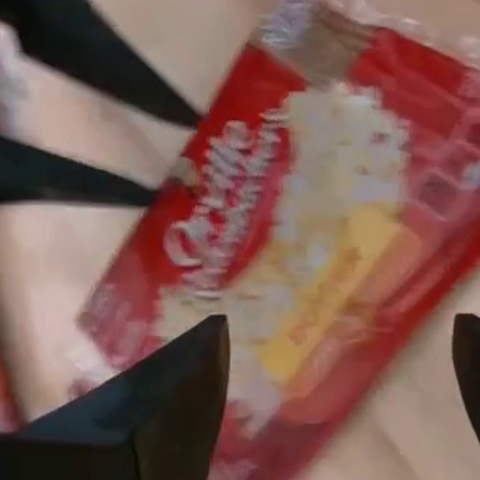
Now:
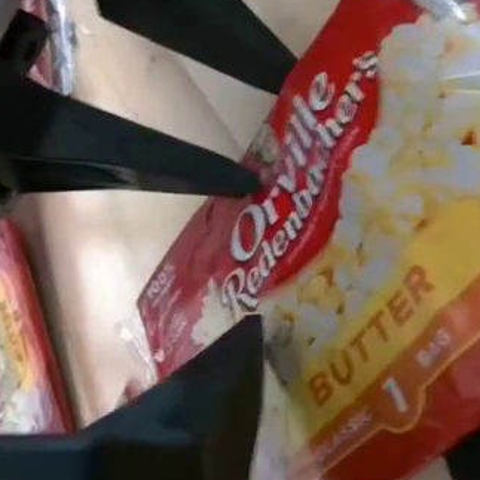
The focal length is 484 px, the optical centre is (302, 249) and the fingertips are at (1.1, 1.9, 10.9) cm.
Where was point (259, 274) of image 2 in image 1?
[211, 272]
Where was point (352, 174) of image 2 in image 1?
[285, 193]
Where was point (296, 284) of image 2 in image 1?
[251, 274]
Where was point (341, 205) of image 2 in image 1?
[278, 215]
